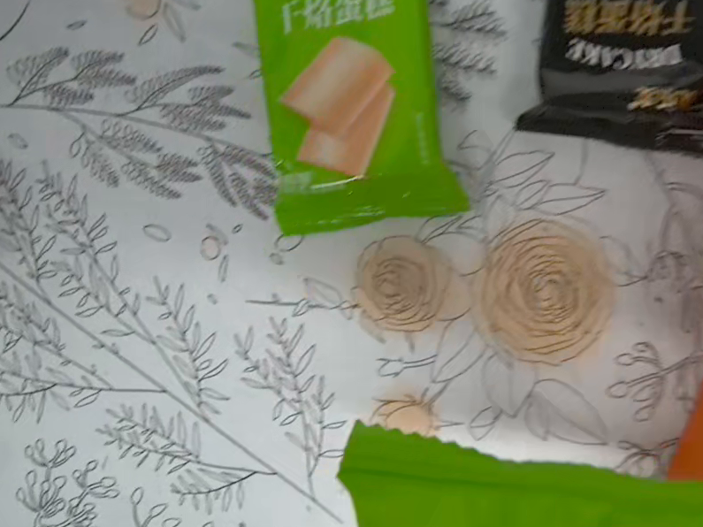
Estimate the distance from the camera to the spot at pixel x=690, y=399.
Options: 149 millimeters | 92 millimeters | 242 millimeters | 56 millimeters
149 millimeters
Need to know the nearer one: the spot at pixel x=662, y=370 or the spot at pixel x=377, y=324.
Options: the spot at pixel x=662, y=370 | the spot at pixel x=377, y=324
the spot at pixel x=662, y=370
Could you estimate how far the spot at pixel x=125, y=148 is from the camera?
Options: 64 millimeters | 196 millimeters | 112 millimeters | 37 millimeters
196 millimeters
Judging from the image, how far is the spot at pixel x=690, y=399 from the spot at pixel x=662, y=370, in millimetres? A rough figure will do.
11 millimeters
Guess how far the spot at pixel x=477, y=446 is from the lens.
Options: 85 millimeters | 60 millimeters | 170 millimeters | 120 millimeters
170 millimeters
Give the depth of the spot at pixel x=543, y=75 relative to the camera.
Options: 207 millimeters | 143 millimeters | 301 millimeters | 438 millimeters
143 millimeters
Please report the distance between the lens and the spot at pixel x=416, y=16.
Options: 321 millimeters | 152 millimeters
152 millimeters
